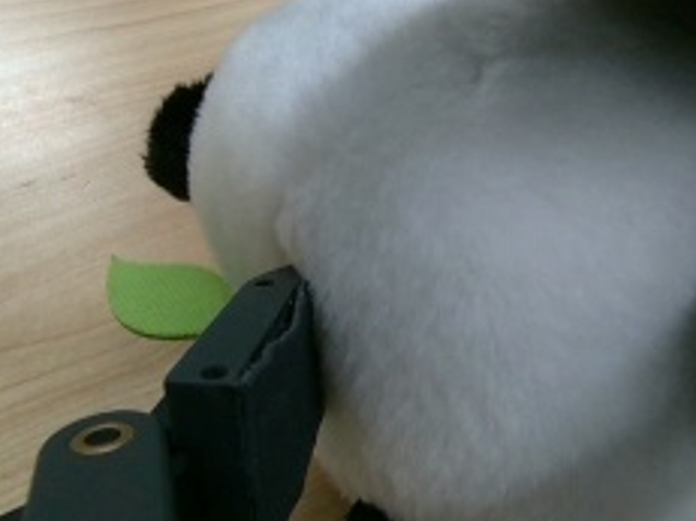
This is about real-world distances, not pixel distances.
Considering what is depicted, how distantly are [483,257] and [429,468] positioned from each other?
0.033 metres

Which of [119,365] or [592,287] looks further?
[119,365]

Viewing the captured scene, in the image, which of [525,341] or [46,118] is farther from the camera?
[46,118]

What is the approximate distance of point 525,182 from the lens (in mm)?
100

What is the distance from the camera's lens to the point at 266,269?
0.117m

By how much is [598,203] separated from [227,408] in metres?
0.063

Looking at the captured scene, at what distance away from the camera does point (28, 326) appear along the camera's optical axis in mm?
179

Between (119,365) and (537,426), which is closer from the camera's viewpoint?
(537,426)

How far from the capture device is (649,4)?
0.107 meters

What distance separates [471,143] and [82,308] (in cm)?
12.3

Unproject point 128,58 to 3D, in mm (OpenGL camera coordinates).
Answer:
(-79, 74, -260)

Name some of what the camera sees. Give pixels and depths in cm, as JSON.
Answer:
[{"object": "little green leaf", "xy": [170, 299], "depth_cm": 18.9}]

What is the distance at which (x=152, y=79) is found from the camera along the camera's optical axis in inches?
10.00

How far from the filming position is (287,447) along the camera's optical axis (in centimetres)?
8.3

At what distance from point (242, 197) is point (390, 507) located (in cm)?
5.9

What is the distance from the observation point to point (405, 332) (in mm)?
101

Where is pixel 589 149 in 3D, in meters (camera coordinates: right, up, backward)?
(0.038, 0.018, -0.100)

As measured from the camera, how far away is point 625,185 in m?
0.098
